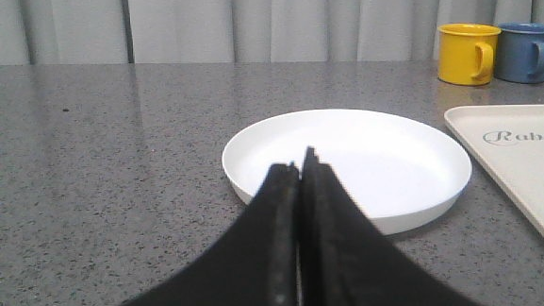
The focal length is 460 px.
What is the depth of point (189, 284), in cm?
6.5
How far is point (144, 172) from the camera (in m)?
0.370
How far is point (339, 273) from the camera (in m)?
0.070
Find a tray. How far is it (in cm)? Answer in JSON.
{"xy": [541, 151], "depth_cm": 39.6}
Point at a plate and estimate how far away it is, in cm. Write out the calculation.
Position in the image: (401, 168)
Endpoints: (231, 139), (461, 190)
Apparent size = √((461 − 231)² + (190 − 139)²) = 236 px
Real size ≈ 18.1 cm
Depth = focal length × real size ÷ apparent size = 460 × 18.1 ÷ 236 = 35.3 cm
